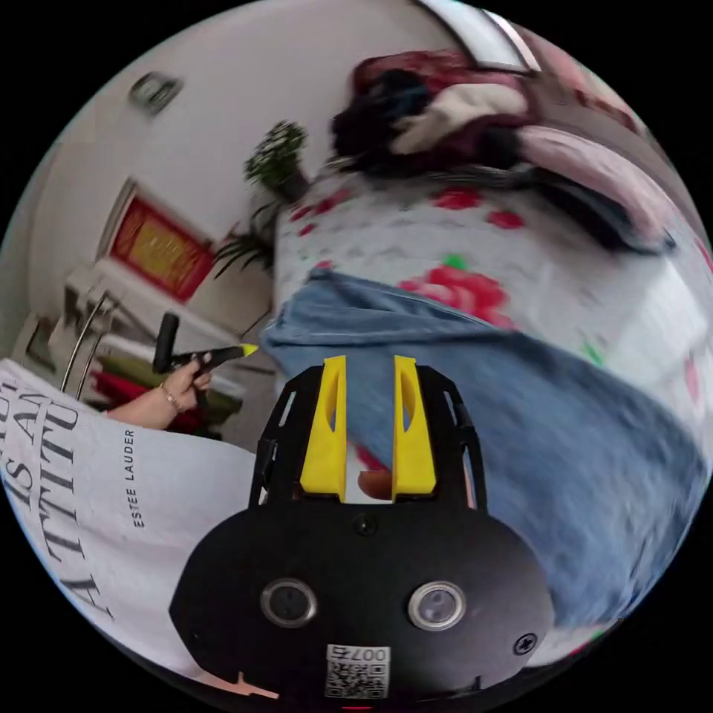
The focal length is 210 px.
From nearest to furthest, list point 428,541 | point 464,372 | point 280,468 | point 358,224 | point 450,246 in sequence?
point 428,541, point 280,468, point 464,372, point 450,246, point 358,224

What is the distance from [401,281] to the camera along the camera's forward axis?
13.58 inches

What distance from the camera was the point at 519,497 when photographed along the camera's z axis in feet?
0.463

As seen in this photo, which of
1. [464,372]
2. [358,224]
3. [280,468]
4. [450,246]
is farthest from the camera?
[358,224]

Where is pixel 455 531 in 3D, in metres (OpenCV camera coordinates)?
(0.026, 0.043, 0.040)

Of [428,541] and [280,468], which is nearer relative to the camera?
[428,541]

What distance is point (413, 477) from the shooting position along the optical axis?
6.0 cm

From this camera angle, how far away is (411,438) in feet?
0.237

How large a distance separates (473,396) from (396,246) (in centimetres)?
34.0

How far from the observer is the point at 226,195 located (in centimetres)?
100.8

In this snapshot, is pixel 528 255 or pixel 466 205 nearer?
pixel 528 255

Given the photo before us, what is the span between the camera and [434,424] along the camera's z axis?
0.252 feet

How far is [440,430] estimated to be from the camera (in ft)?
0.243

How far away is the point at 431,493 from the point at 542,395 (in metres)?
0.209

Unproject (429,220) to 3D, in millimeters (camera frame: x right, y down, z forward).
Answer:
(161, -314, 381)

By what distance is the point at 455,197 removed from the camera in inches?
14.84

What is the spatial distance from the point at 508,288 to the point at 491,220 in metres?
0.188

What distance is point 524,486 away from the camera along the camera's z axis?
0.468ft

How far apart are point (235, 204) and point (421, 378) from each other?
174.2 cm

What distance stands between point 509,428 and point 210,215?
1.945 m

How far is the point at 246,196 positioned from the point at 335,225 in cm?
111.3

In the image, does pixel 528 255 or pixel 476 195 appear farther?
pixel 476 195

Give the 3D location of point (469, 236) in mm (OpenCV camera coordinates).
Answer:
(211, -238, 315)
